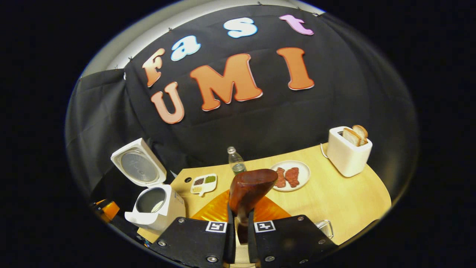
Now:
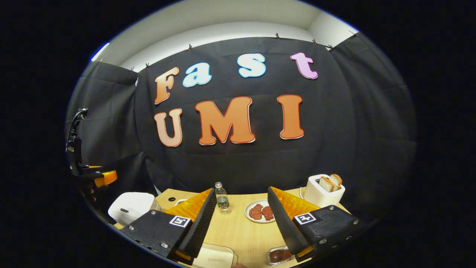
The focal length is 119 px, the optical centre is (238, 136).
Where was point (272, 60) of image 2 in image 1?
[261, 21]
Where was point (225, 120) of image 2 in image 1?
[226, 79]
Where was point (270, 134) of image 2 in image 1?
[278, 86]
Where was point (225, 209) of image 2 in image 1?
hidden
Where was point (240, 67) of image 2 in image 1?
[229, 30]
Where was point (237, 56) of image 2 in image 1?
[222, 22]
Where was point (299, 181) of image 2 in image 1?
[319, 136]
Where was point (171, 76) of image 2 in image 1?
[157, 57]
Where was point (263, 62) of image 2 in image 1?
[252, 23]
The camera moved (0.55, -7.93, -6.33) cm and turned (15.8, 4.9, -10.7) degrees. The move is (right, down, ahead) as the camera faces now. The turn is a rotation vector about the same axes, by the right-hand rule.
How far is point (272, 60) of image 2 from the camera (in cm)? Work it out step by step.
Match in image 1: (261, 21)
Lens distortion: too large to triangulate
Estimated depth ≈ 64.0 cm
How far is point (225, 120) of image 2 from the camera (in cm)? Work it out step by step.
Match in image 1: (226, 79)
Lens distortion: too large to triangulate
Estimated depth ≈ 73.3 cm
